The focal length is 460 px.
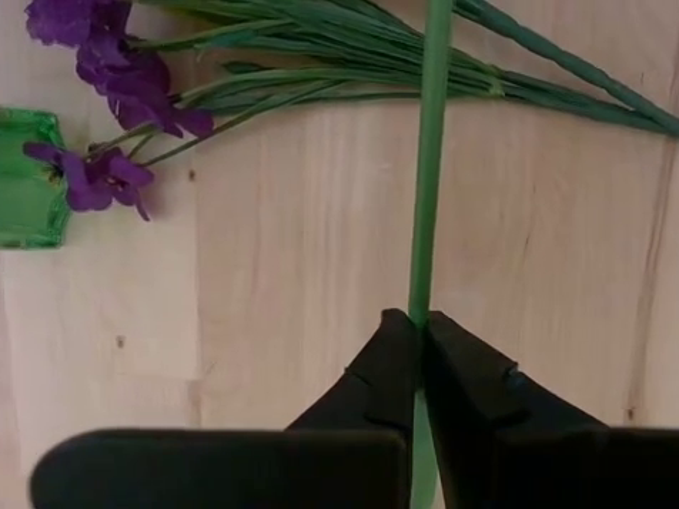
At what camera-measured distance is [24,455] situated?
0.238m

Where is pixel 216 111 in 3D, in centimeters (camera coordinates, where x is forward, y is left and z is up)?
(19.0, 4.9, 5.8)

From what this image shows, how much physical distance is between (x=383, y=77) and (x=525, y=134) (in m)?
0.060

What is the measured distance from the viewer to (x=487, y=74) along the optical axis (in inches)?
6.79

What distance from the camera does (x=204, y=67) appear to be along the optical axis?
0.192 m

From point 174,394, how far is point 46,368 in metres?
0.065

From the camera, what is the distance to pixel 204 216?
203 mm

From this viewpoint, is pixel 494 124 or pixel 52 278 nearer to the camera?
pixel 494 124

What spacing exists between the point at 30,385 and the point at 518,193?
0.795ft

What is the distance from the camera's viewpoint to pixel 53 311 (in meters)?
0.222

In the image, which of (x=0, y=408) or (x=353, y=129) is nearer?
(x=353, y=129)

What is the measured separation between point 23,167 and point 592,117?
0.742 ft

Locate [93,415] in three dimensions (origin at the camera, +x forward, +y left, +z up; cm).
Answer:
(22.8, 11.8, -7.7)

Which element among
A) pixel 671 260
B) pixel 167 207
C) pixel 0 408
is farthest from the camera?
pixel 0 408

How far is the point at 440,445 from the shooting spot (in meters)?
0.085

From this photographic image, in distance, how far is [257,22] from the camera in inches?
7.02

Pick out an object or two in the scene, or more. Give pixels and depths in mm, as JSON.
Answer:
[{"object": "stem", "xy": [417, 305], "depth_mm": 99}]

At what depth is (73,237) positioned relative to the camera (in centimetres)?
21.4
